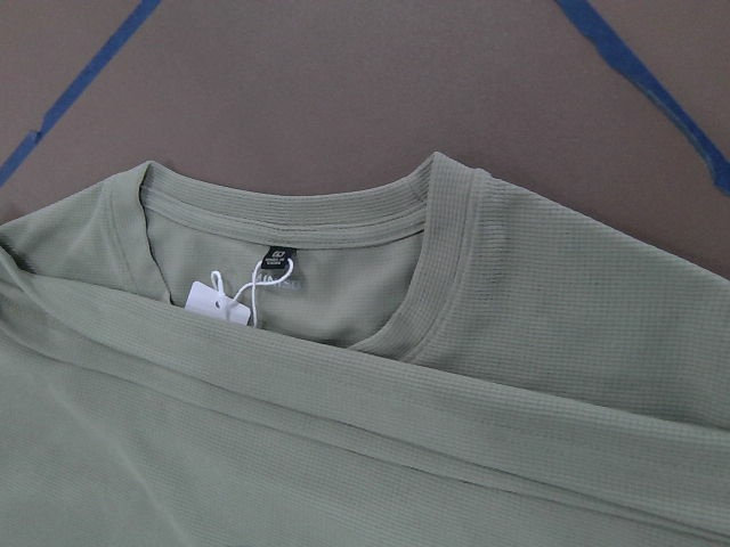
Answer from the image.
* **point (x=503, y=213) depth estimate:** 23.6 centimetres.
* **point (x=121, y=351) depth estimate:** 30.5 centimetres.
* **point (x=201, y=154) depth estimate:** 28.5 centimetres.
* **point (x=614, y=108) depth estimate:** 22.0 centimetres.
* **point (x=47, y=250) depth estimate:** 32.1 centimetres.
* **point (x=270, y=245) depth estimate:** 27.0 centimetres.
